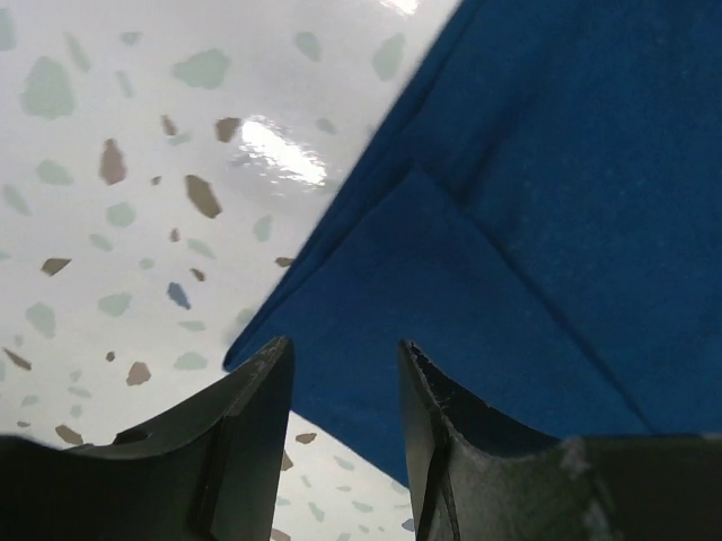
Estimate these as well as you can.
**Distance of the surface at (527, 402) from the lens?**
222 millimeters

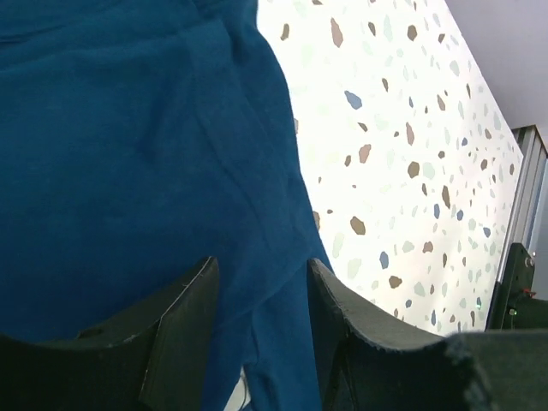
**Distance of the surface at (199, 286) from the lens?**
109 millimeters

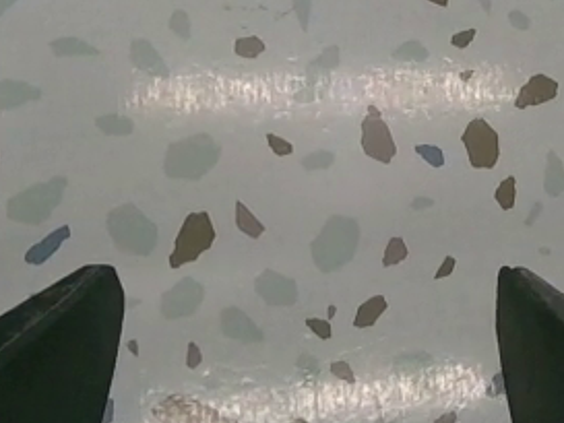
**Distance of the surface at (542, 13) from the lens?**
297 millimeters

